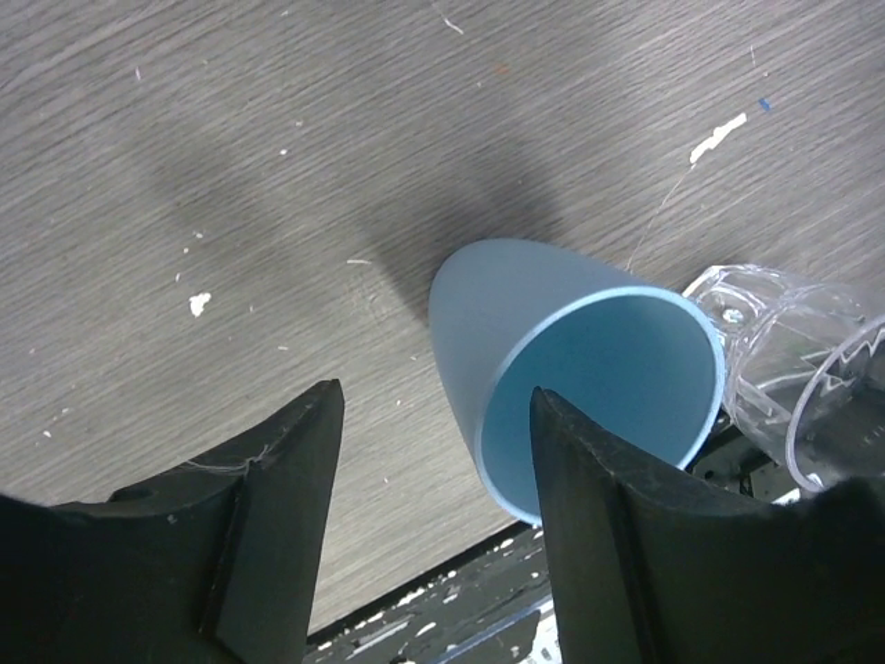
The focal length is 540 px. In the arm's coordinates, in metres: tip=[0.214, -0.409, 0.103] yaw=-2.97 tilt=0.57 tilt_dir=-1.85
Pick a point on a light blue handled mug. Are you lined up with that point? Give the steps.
Light blue handled mug: at (527, 314)
Spot straight below the gripper: (380, 297)
Gap right in the picture ≈ 0.023 m
Gap up in the picture ≈ 0.023 m, ignoring height (the point only appears below the landing spot because of the viewpoint)
Picture right, in the arm's axes = (cos(yaw), sin(yaw)) = (cos(-2.97), sin(-2.97)) = (-0.985, -0.171)
Picture up, in the arm's axes = (-sin(yaw), cos(yaw)) = (0.171, -0.985)
Move = gap right · picture right + gap up · picture up = 0.023 · (-0.985, -0.171) + 0.023 · (0.171, -0.985) = (-0.019, -0.027) m
Target = tip + move = (0.214, -0.409) + (-0.019, -0.027) = (0.195, -0.436) m
Distance to move = √((-0.019)² + (-0.027)²) = 0.033 m
Lined up (within 0.02 m)? 0.033 ≥ 0.02, so no
